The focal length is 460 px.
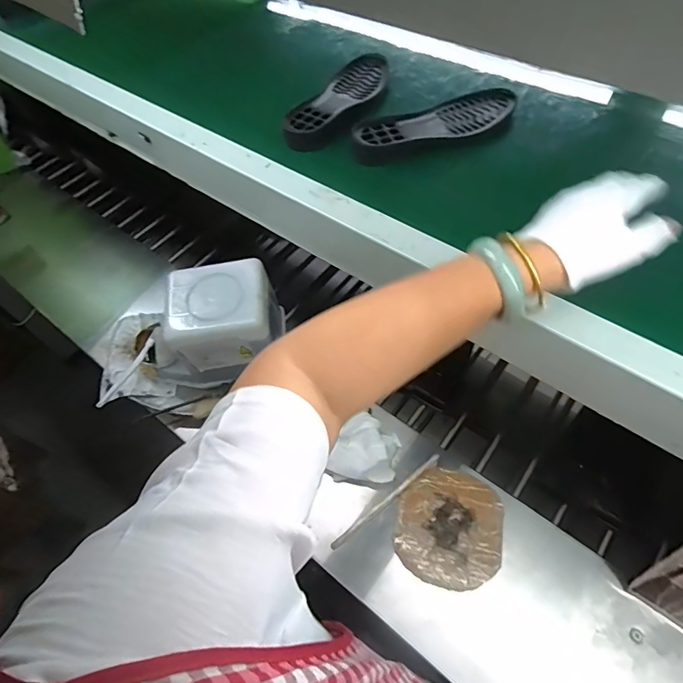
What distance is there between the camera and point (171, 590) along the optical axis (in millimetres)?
195

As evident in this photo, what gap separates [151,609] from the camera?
0.188m

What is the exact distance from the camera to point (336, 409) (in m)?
0.331

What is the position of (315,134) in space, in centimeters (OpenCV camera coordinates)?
(-3.4, -27.2, 60.1)

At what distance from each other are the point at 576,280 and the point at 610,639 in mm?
488

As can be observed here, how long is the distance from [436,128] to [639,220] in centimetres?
31.1

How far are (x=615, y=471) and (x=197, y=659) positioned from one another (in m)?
0.674

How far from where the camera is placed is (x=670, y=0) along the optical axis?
72.4 centimetres

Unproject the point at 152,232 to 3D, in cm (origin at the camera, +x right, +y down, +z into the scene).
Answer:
(-56.3, -32.3, 135.9)

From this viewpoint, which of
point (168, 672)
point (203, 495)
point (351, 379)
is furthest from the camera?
point (351, 379)

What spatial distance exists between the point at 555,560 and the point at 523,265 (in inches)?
18.29

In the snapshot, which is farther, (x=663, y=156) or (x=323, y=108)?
(x=323, y=108)

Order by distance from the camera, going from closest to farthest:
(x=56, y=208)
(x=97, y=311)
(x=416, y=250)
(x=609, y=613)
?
(x=416, y=250) < (x=609, y=613) < (x=56, y=208) < (x=97, y=311)

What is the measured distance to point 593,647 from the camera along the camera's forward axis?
22.07 inches

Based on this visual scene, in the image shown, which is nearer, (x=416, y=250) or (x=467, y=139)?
(x=416, y=250)

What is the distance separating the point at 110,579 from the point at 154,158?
68.2 cm

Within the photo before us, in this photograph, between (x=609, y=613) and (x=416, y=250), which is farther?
(x=609, y=613)

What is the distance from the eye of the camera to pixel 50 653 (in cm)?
16.7

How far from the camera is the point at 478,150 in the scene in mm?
590

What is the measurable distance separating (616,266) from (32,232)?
4.574 feet

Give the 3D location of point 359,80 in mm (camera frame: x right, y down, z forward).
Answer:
(27, -392, 685)

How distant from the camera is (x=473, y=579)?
601 mm

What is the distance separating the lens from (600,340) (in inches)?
15.93
